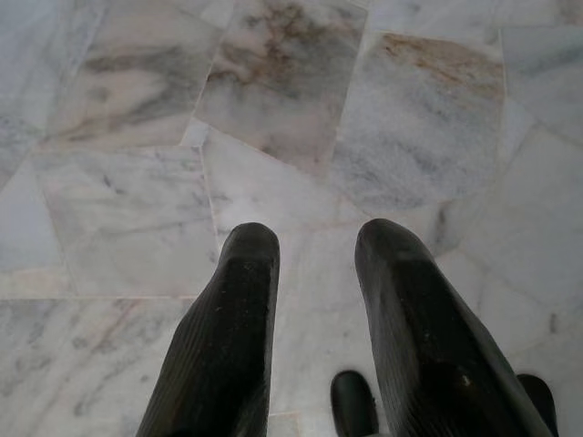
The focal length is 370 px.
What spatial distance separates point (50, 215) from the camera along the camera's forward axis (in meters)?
0.755

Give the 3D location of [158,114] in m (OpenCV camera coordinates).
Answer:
(-0.300, -0.233, 0.810)

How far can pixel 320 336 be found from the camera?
2.156ft

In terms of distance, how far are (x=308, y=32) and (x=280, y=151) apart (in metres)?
0.309

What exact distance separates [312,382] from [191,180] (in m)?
0.446

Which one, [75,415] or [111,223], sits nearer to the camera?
[75,415]

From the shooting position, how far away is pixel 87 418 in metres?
0.642

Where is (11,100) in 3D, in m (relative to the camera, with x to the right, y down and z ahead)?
(-0.656, -0.279, 0.855)

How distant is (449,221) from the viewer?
69.8cm

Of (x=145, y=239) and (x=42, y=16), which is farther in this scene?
(x=42, y=16)

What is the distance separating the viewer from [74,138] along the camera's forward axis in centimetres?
81.2

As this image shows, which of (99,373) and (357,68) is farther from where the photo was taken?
(357,68)

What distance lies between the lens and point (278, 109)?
2.587 ft

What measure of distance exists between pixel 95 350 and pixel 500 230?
0.773m

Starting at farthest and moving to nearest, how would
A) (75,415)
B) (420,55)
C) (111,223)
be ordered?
(420,55), (111,223), (75,415)

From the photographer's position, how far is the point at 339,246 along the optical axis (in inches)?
27.45

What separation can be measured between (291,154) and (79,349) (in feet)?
1.764

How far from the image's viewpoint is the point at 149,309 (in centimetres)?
68.7

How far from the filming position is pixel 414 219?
702mm

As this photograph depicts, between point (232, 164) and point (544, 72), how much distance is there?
69.8 centimetres

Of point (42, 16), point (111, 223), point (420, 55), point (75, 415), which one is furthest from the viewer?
point (42, 16)

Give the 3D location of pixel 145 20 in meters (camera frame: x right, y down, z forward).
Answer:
(-0.363, -0.484, 0.892)

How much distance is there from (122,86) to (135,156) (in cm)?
19.0
